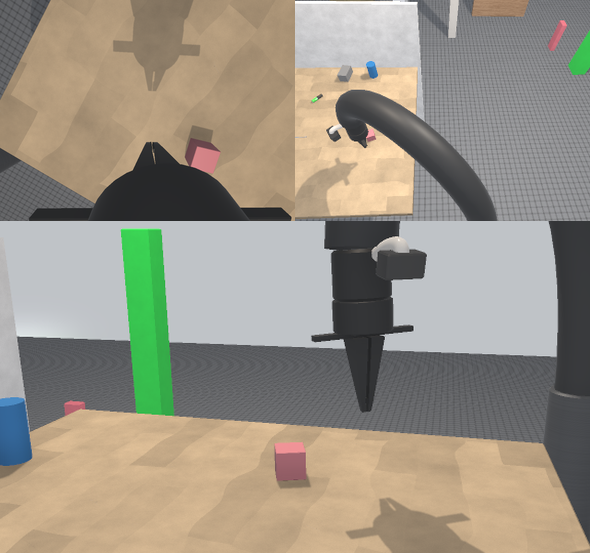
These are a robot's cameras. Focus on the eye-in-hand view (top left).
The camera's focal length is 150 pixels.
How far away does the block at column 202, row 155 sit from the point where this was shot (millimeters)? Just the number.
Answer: 200
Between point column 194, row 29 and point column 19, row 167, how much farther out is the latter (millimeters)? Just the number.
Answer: 816
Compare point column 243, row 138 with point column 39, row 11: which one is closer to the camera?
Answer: point column 243, row 138
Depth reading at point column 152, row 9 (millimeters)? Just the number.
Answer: 201
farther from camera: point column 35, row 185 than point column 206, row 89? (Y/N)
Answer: Y.
